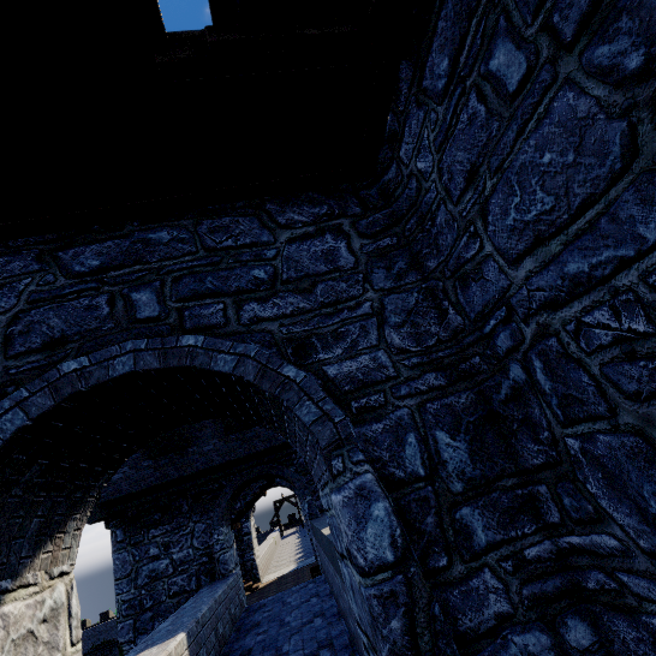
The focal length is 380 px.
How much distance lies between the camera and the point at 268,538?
37.1m

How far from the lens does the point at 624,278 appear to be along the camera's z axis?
6.49 feet

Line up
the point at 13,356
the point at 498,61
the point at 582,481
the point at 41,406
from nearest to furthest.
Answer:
the point at 498,61 < the point at 582,481 < the point at 41,406 < the point at 13,356

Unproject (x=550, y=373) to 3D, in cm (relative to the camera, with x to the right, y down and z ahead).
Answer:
(160, 32, 270)

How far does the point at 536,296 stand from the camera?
2630 millimetres

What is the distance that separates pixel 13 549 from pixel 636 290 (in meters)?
5.11

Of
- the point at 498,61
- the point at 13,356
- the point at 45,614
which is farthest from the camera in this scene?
the point at 45,614

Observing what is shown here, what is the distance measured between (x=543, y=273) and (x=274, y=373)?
2.24 metres

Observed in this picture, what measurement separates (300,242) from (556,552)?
3.55 m

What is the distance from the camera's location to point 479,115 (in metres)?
2.69

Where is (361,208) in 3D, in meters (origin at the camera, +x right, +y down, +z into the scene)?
(0.39, -1.39, 4.38)

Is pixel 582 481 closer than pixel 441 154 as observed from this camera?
Yes

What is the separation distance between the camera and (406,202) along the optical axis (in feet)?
13.3

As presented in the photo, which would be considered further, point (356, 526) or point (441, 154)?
point (441, 154)

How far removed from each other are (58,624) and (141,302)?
3268mm

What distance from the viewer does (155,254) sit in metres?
3.92

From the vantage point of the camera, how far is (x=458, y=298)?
3.57m

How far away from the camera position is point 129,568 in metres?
12.9

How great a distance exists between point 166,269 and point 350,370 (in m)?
2.07

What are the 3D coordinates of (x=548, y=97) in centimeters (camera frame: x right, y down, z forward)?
(128, -134, 212)

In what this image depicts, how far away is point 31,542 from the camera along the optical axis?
12.5ft

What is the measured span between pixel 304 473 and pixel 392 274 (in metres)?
12.0

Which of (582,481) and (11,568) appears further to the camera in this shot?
(11,568)
